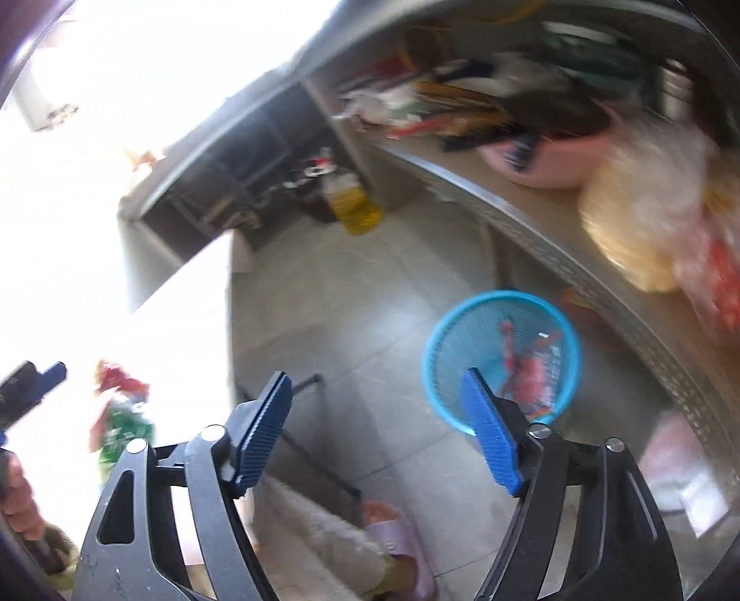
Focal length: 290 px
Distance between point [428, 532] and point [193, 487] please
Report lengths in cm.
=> 60.7 centimetres
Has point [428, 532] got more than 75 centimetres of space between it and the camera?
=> no
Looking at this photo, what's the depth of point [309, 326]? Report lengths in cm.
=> 96.9 centimetres
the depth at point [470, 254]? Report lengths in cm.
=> 83.0 centimetres
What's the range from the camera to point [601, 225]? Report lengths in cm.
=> 25.0 centimetres
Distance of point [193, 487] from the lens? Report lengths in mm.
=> 47 millimetres
